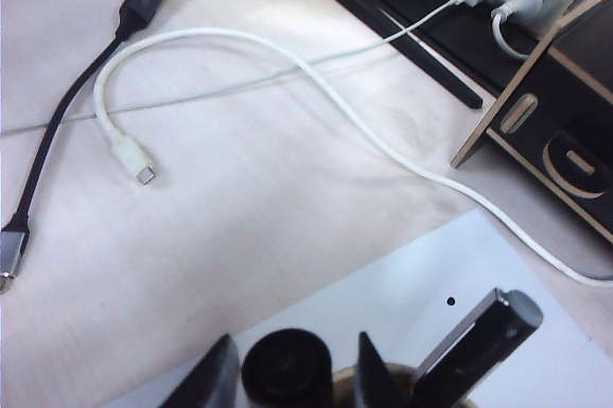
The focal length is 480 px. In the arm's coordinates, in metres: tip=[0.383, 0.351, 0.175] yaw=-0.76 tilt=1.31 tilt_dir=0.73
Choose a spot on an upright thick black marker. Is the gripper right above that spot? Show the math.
Upright thick black marker: at (286, 366)
Going straight down, the gripper lands at: (294, 351)
Gap right in the picture: about -0.001 m
Gap up in the picture: about -0.003 m
Picture right, in the arm's axes = (cos(yaw), sin(yaw)) = (cos(-0.76), sin(-0.76)) = (0.725, -0.689)
Picture up, in the arm's axes = (-sin(yaw), cos(yaw)) = (0.689, 0.725)
Move = gap right * picture right + gap up * picture up = -0.001 * (0.725, -0.689) + (-0.003) * (0.689, 0.725) = (-0.003, -0.001) m
New position = tip + move = (0.383, 0.351) + (-0.003, -0.001) = (0.380, 0.350) m
Distance to move = sqrt((-0.003)^2 + (-0.001)^2) = 0.003 m
Lined up (within 0.02 m)? 0.003 < 0.02, so yes
